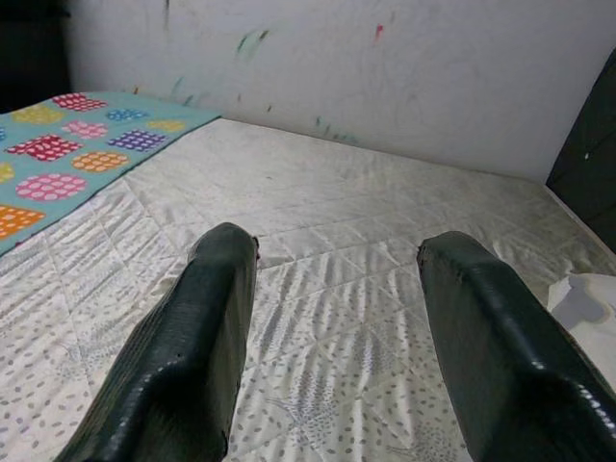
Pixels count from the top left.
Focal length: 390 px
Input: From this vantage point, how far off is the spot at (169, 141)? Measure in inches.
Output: 45.1 in
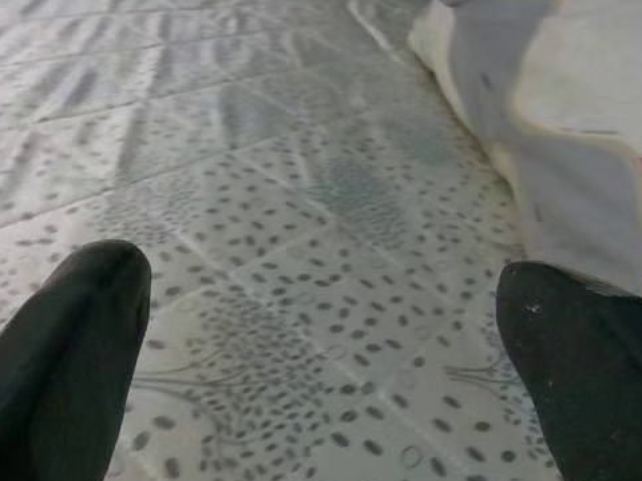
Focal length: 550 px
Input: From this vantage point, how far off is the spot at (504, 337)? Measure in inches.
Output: 4.0 in
